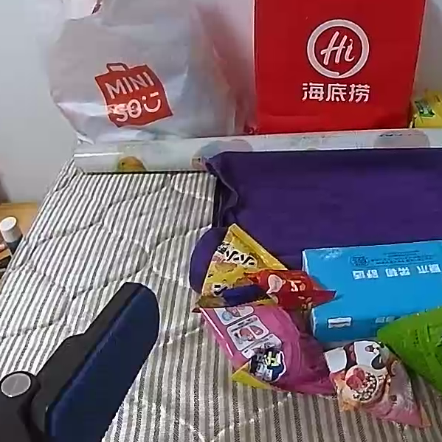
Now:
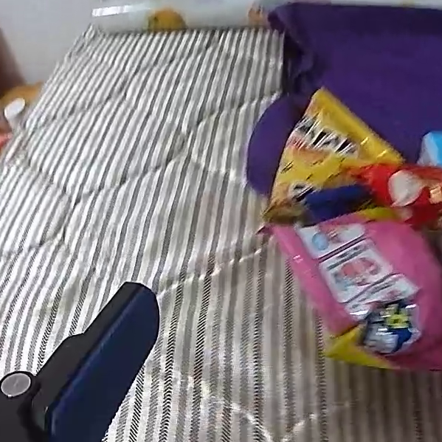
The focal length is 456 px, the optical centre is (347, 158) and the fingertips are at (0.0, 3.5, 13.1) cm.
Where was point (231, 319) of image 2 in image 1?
[180, 369]
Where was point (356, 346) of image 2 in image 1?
[248, 375]
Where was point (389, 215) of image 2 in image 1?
[269, 301]
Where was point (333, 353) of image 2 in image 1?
[235, 378]
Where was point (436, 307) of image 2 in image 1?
[296, 353]
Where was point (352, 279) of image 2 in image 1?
[246, 337]
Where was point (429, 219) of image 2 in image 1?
[295, 303]
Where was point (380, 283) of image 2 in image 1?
[262, 339]
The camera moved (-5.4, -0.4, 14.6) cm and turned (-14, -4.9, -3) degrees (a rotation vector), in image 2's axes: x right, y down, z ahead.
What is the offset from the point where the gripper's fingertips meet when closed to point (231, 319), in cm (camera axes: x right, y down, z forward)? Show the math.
Match in image 1: (180, 369)
Lens distortion: too large to triangulate
Depth ~ 23.4 cm
Right of the camera ~ -6.4 cm
Down from the camera ~ 8.9 cm
From the fingertips = (right, down, depth) - fingertips = (-6.4, 8.9, 23.4) - (0.0, 3.5, 13.1) = (-6.4, 5.4, 10.3) cm
If I closed now, would that point be between the fingertips? no
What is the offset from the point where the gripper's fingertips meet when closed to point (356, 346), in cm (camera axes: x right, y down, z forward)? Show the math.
Match in image 1: (248, 375)
Lens distortion: too large to triangulate
Depth ~ 17.9 cm
Right of the camera ~ 0.4 cm
Down from the camera ~ 7.9 cm
From the fingertips = (right, down, depth) - fingertips = (0.4, 7.9, 17.9) - (0.0, 3.5, 13.1) = (0.4, 4.4, 4.8) cm
If I closed now, would that point be between the fingertips? no
